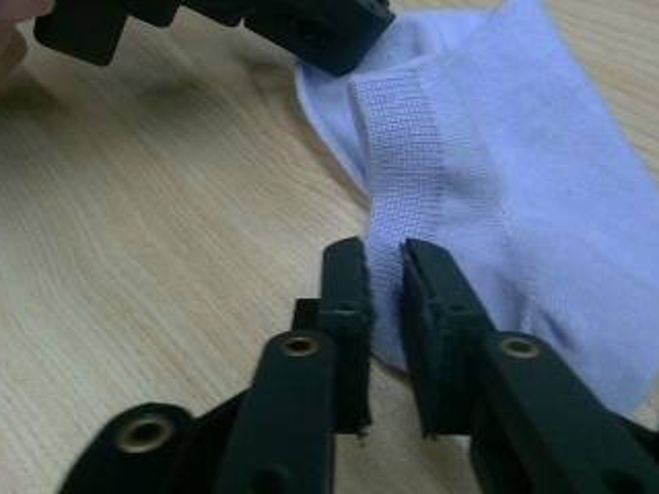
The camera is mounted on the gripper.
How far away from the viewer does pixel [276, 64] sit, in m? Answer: Approximately 0.152 m
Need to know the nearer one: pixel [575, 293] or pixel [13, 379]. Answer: Pixel [575, 293]
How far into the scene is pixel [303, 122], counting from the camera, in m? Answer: Approximately 0.140 m
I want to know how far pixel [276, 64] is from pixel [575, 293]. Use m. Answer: Approximately 0.118 m
